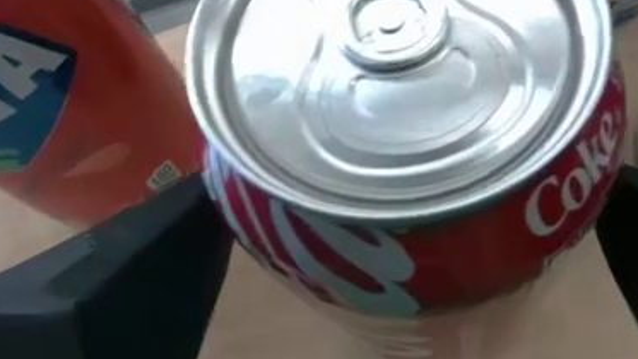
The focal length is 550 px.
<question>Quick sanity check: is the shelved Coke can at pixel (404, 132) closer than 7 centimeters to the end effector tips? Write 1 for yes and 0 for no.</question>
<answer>1</answer>
